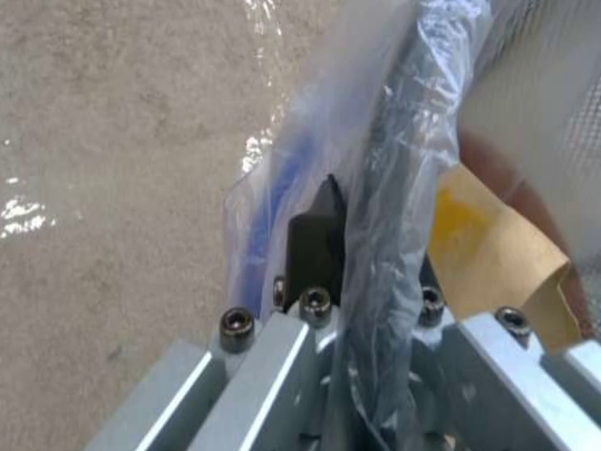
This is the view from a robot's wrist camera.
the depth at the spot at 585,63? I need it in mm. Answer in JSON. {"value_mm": 144}
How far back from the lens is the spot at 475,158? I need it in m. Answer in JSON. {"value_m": 0.189}
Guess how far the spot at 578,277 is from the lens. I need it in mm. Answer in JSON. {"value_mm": 209}
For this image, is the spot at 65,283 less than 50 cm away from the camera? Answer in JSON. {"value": true}
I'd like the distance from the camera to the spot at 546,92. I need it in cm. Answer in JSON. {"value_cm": 15.7}
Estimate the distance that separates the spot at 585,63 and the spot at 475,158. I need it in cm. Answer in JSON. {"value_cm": 5.5}
